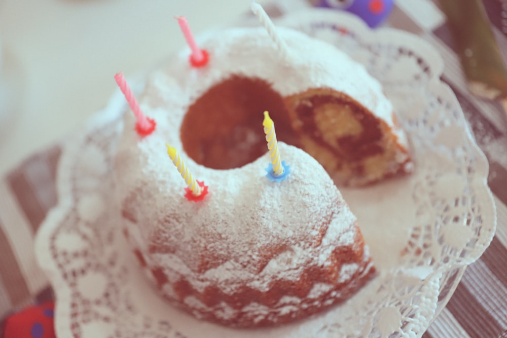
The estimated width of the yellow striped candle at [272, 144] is 0.7cm.
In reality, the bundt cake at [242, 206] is 23.2cm wide.
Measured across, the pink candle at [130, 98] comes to 0.6cm.
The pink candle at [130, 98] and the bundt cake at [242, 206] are 11.4cm apart.
